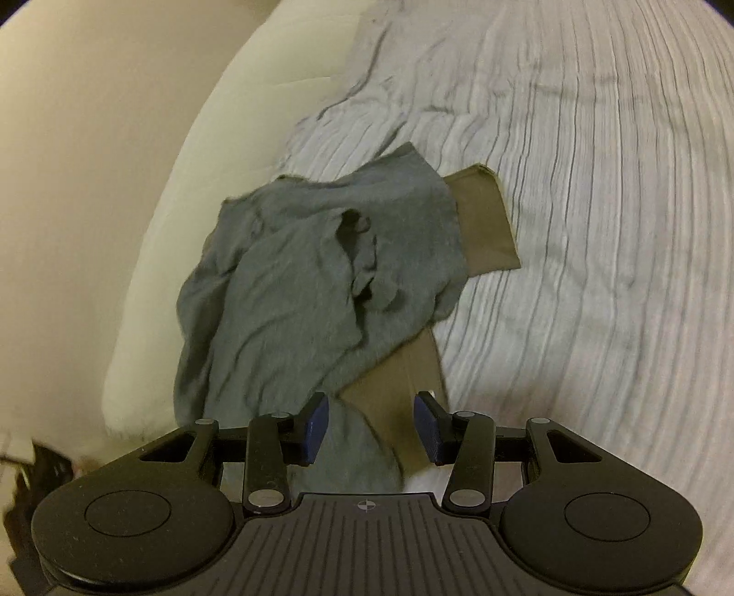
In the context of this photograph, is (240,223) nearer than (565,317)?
No

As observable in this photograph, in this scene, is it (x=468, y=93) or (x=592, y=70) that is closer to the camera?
(x=592, y=70)

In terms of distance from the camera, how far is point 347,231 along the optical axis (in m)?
0.301

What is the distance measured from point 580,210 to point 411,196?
0.544 ft

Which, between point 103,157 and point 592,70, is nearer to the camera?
point 592,70

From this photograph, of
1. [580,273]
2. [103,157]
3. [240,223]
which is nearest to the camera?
[580,273]

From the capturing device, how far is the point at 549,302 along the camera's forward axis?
0.273m

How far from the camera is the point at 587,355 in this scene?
0.243 m

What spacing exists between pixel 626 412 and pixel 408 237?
0.248 metres

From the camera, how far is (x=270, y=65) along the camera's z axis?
55.1 cm

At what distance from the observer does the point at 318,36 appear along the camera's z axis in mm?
560

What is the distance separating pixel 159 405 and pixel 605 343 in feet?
2.319

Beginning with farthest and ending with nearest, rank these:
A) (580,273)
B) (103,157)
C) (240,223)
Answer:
(103,157)
(240,223)
(580,273)

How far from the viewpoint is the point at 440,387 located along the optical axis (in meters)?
0.282

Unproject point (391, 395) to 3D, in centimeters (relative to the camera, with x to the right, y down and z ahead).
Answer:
(1.6, 6.6, 27.7)

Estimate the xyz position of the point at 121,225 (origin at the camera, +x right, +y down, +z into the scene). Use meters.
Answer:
(-0.536, -0.193, 0.568)

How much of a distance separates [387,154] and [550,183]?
0.189m

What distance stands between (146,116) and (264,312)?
645 millimetres

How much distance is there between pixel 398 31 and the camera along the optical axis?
50.5 cm

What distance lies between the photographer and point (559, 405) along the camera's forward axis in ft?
0.819

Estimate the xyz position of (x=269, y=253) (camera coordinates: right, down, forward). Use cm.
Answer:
(-9.7, -6.0, 31.1)

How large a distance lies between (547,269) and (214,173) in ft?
1.888

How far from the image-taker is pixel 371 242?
30.3 centimetres
